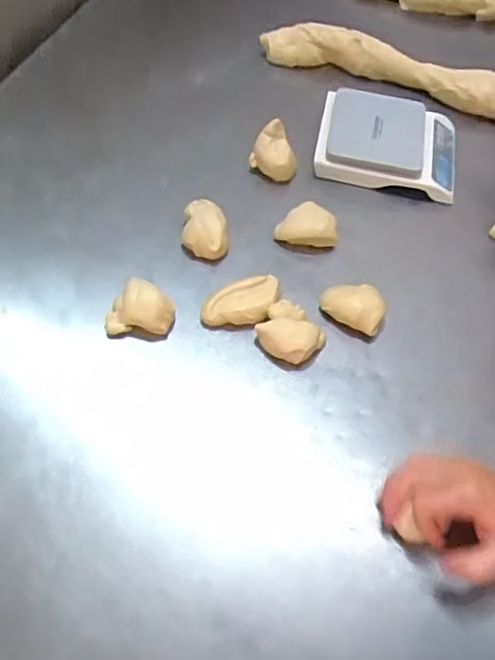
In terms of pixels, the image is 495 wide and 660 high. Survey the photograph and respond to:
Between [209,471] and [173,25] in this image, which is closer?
[209,471]

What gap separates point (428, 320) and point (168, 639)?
16.13 inches

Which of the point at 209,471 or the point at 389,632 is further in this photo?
the point at 209,471

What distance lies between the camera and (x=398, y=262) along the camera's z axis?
0.651 m

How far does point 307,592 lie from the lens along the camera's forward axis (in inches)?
18.52

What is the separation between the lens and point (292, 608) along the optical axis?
0.462 meters

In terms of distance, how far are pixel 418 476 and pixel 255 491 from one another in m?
0.148

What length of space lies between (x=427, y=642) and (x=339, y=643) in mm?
74

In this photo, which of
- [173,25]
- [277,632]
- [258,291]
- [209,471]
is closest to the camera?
[277,632]

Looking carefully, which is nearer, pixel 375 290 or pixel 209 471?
pixel 209 471

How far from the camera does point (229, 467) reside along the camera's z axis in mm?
525

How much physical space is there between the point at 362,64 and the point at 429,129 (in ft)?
0.495

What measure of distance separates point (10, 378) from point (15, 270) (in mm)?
139

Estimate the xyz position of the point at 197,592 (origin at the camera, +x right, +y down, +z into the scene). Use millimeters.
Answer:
(-42, 220, 462)

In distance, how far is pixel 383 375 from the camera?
1.891 feet

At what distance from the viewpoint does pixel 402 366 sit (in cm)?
58.5

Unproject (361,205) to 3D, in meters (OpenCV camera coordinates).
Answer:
(0.144, -0.156, 0.706)

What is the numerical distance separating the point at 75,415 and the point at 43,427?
3.1 centimetres

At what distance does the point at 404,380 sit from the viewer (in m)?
0.576

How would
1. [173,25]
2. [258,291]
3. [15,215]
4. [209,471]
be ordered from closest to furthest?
[209,471], [258,291], [15,215], [173,25]

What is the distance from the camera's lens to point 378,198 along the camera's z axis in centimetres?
71.6

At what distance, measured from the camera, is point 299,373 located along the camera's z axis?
579 millimetres

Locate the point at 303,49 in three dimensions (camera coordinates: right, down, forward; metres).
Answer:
(0.083, -0.412, 0.841)
